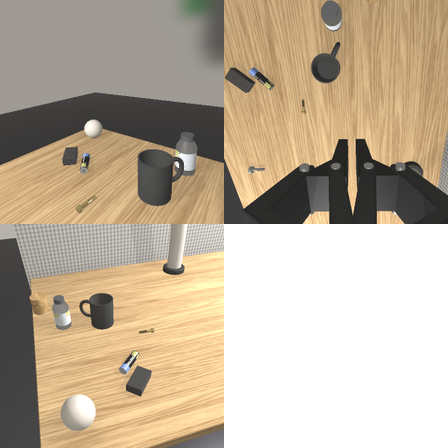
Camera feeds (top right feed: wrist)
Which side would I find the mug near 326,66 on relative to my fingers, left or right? left
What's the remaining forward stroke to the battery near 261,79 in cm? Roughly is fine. 35 centimeters
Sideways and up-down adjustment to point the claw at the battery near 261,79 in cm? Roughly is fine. left 25 centimeters / up 3 centimeters
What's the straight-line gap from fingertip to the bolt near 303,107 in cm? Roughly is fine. 40 centimeters
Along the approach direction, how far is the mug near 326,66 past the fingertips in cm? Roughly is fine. 37 centimeters
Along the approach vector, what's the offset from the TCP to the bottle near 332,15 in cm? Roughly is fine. 28 centimeters
